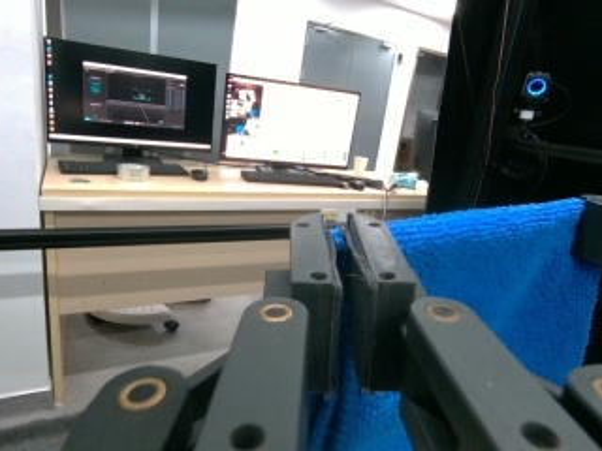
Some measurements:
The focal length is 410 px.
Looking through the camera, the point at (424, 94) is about 5.3 meters away.
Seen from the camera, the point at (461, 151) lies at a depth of 1.5 meters.
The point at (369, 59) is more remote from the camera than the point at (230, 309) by 2.7 meters.
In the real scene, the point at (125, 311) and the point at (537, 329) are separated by 1.8 meters, point to point.
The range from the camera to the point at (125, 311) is 1.8 meters.
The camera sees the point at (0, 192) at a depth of 1.1 meters.
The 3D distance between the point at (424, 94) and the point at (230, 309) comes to 4.3 meters.
